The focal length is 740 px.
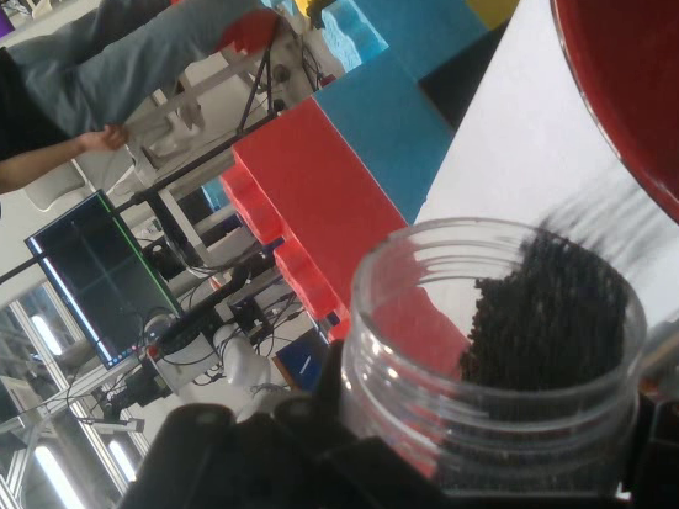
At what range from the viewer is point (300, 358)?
12.282 ft

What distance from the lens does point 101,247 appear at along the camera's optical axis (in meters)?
2.330

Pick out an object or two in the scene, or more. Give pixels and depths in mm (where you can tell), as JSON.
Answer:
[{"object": "person", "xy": [37, 88], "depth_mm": 1930}, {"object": "red bowl", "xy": [654, 88], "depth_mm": 240}, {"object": "monitor", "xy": [112, 272], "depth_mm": 2324}, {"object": "jar", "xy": [494, 348]}]

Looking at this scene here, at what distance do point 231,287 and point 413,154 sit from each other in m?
1.057

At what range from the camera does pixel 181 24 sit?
1.985 meters

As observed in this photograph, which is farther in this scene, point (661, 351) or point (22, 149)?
point (22, 149)

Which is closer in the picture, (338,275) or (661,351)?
(661,351)

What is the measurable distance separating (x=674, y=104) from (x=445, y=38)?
89.2 centimetres

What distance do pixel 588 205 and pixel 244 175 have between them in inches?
28.70

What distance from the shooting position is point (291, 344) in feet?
12.390

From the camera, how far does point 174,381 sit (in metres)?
1.910

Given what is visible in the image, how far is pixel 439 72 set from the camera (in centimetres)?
103.9

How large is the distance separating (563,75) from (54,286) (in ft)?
7.168

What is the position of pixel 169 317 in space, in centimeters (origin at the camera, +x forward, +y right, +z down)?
(195.4, -44.6, 16.5)

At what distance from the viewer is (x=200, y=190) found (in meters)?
3.596

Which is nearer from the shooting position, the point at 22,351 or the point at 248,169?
the point at 248,169

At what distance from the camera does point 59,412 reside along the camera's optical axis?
251.1cm

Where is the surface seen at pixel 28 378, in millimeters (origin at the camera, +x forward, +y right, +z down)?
(4478, -1859, 746)
